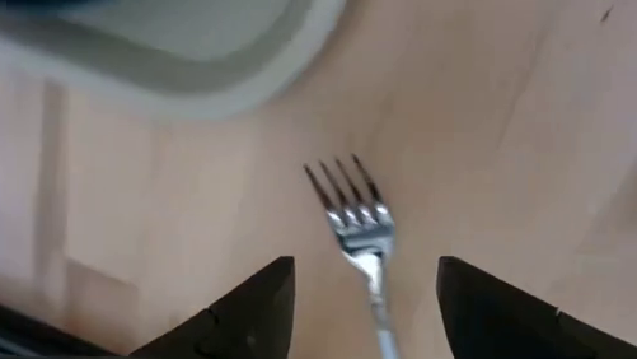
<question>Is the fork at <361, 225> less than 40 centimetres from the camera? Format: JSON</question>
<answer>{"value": true}</answer>
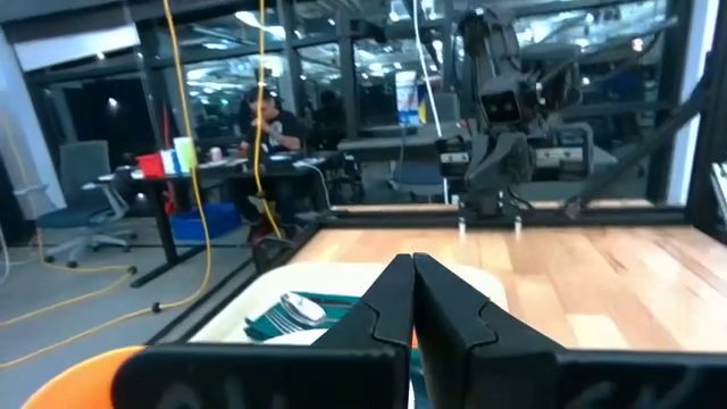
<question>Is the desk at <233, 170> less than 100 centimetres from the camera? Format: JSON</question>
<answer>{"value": false}</answer>
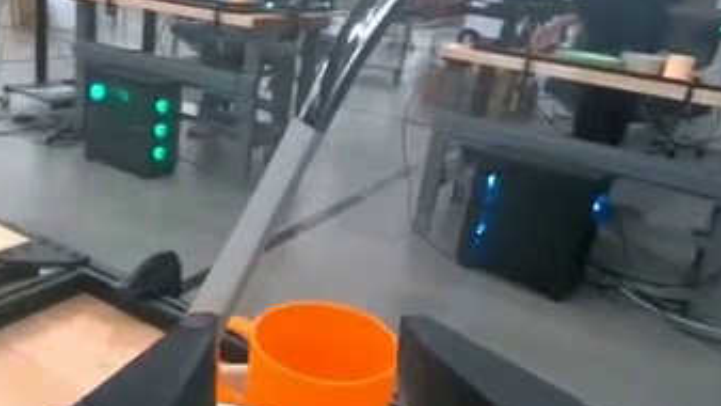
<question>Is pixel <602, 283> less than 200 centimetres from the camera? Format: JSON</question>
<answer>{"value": false}</answer>
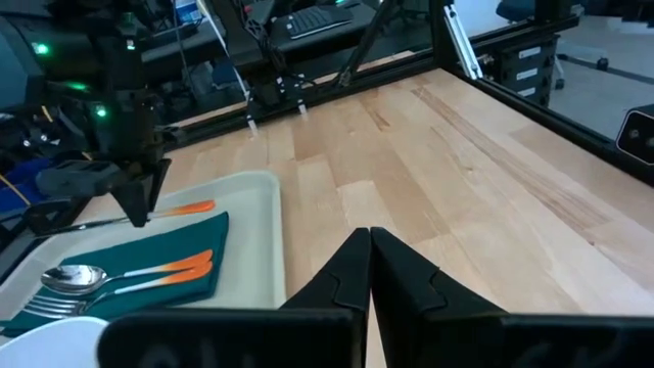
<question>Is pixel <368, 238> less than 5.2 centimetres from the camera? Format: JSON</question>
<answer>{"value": false}</answer>
